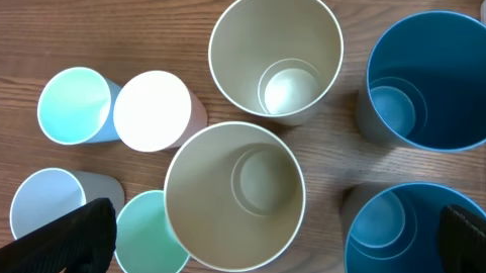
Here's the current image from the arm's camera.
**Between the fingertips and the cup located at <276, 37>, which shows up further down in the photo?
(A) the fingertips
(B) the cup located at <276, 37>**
(A) the fingertips

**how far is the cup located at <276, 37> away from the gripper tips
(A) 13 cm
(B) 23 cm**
(B) 23 cm

